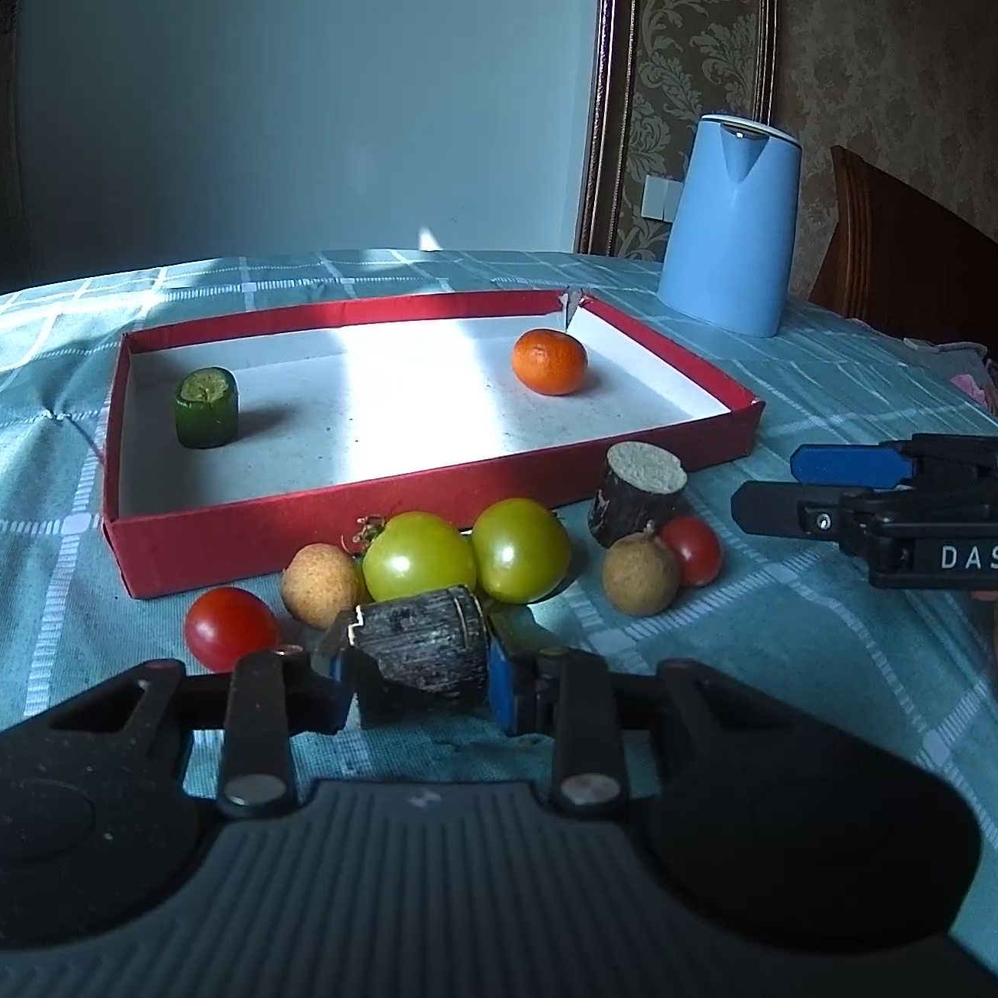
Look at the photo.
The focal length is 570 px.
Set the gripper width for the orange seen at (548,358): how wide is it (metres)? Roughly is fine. 0.04 metres
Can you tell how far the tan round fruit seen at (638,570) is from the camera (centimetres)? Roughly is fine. 18 centimetres
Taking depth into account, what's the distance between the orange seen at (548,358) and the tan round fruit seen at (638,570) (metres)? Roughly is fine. 0.17 metres
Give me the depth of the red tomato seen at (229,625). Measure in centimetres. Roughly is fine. 15 centimetres
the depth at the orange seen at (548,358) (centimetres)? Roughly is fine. 31 centimetres
